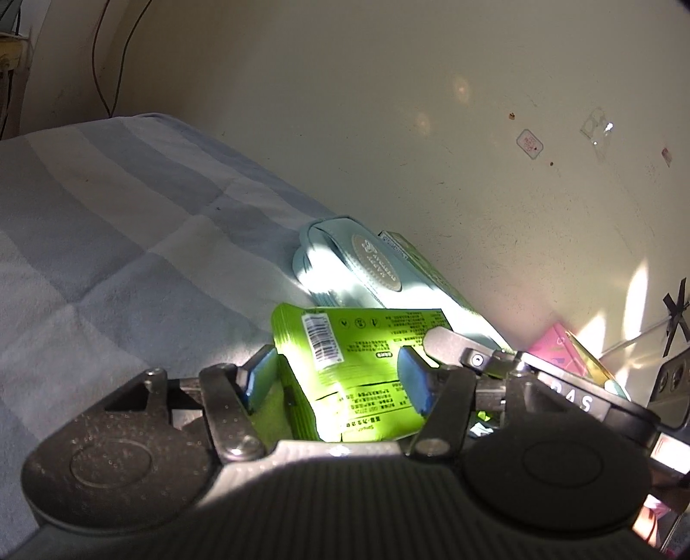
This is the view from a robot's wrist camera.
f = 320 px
**Question:** Is the green packet @ (345, 371) further away from the camera than the surface at (234, 218)? Reply YES or NO.
**Answer:** NO.

**Question:** What's nearer the camera in this picture, the surface at (136, 306) or the surface at (416, 106)?
**Answer:** Of the surface at (136, 306) and the surface at (416, 106), the lower depth value goes to the surface at (136, 306).

**Question:** Verify: the surface at (260, 259) has smaller depth from the camera than the surface at (403, 95). Reply YES or NO.
**Answer:** YES.

**Question:** How far away does the surface at (139, 169) sit from the point where this was shot (mm)?
**Answer:** The surface at (139, 169) sits 218 mm from the camera.

